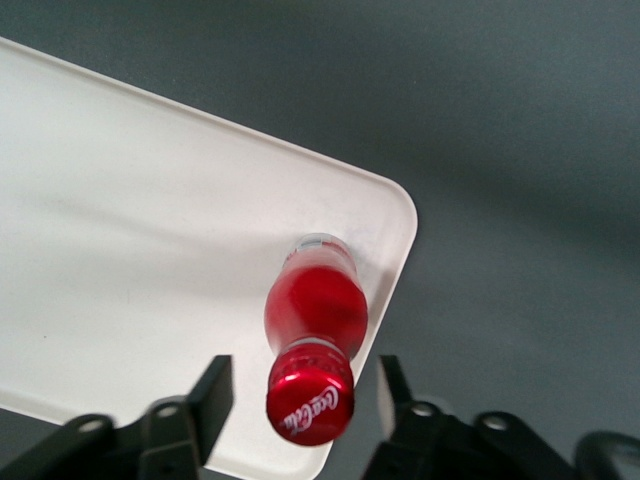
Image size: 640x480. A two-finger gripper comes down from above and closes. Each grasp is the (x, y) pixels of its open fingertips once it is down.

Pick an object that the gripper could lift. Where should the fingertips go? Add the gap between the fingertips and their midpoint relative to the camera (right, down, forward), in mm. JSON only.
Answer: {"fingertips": [[244, 361], [376, 360]], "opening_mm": 50, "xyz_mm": [-5, 46, 146]}

